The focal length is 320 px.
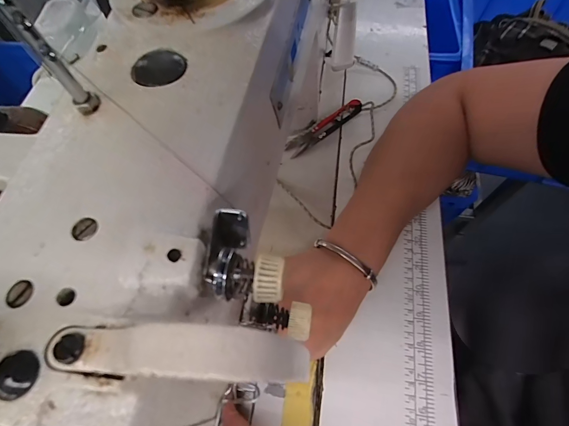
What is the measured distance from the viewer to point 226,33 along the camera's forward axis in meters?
0.140

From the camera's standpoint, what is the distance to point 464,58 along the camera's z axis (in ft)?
1.794

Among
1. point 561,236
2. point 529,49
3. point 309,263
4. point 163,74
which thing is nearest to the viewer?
point 163,74

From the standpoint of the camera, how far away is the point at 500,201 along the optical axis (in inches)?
35.23

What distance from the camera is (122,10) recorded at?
0.484ft

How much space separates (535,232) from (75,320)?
43.16 inches

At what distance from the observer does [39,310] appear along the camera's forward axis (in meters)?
0.090

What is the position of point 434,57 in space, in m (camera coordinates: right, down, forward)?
(0.253, -0.262, 0.536)

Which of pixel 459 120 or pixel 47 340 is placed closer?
pixel 47 340

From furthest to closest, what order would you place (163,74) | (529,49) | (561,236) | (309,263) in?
(561,236)
(529,49)
(309,263)
(163,74)

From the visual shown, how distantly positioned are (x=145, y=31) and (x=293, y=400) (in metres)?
0.276

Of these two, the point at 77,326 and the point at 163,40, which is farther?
the point at 163,40

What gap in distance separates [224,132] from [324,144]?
27.6 cm

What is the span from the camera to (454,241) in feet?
3.533

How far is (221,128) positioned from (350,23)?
33.6cm

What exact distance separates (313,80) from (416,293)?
23.7 centimetres

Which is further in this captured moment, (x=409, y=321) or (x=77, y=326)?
(x=409, y=321)

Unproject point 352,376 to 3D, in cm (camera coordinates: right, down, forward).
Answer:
(5.8, 14.0, 27.6)

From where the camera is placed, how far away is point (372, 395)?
0.269m

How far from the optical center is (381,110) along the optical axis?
1.328 ft

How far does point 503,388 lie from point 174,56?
413 mm

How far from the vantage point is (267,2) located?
150 millimetres

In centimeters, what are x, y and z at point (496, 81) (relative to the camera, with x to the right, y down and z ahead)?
(20.2, -12.6, 30.2)
